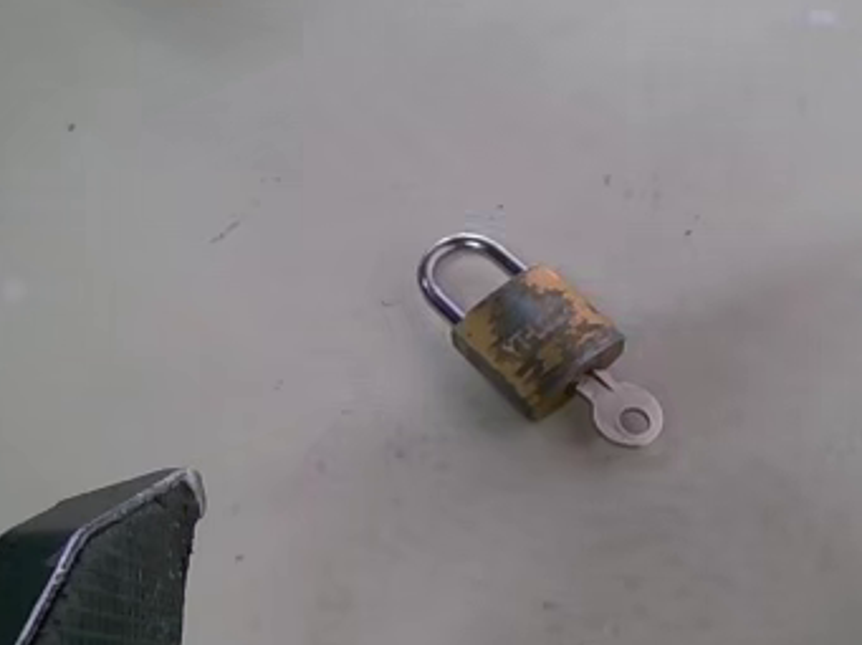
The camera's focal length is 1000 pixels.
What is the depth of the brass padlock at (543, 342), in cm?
19.7
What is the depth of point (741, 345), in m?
0.195
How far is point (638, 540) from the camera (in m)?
0.178
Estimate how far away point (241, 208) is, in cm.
22.1
